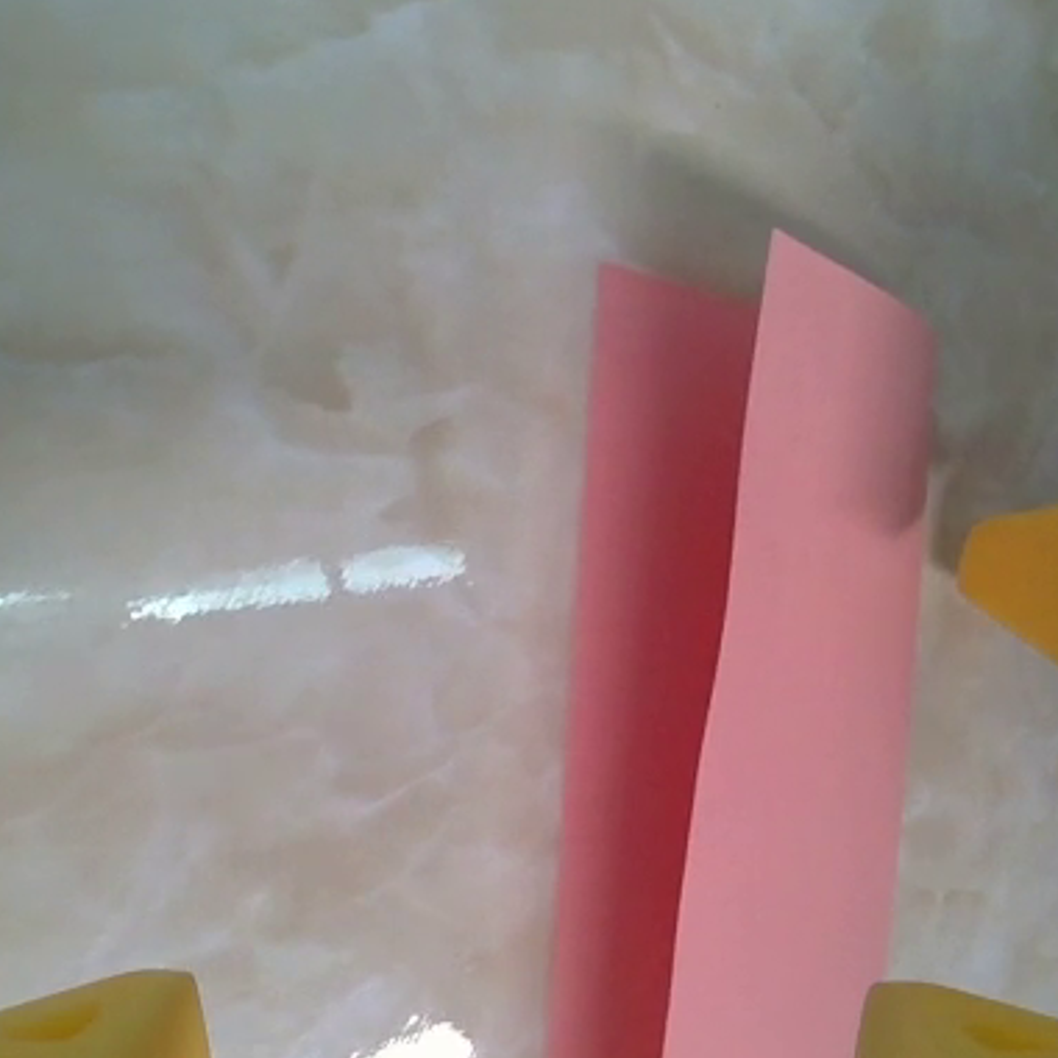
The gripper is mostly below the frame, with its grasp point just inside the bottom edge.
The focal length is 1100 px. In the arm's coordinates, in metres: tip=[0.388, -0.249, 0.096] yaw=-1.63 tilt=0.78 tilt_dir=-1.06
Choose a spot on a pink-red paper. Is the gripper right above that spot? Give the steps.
Pink-red paper: pixel (755, 432)
Spot straight below the gripper: (170, 840)
Error right in the image ≈ 0.119 m
Error up in the image ≈ 0.065 m
Image right, in the arm's axes = (cos(yaw), sin(yaw)) = (cos(-1.63), sin(-1.63)) = (-0.059, -0.998)
Image up, in the arm's axes = (-sin(yaw), cos(yaw)) = (0.998, -0.059)
Move = error right * image right + error up * image up = 0.119 * (-0.059, -0.998) + 0.065 * (0.998, -0.059) = (0.058, -0.123) m
Goal = tip + move = (0.388, -0.249) + (0.058, -0.123) = (0.446, -0.372) m
Distance to move = sqrt(0.058^2 + (-0.123)^2) = 0.136 m
Lined up (within 0.02 m)? 0.136 >= 0.02, so no
